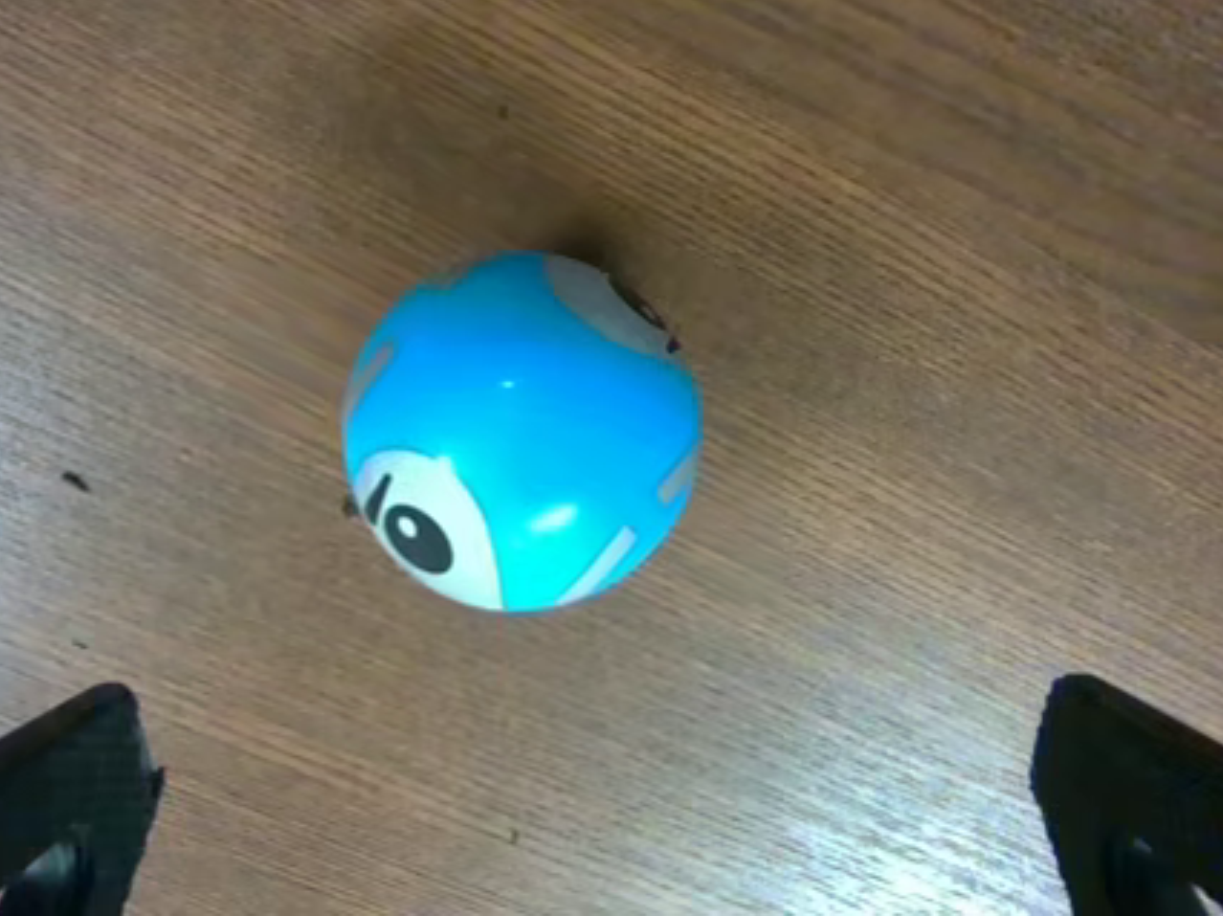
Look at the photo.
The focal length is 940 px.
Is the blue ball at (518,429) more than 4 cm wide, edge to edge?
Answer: yes
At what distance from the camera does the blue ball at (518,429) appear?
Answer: roughly 13.7 cm
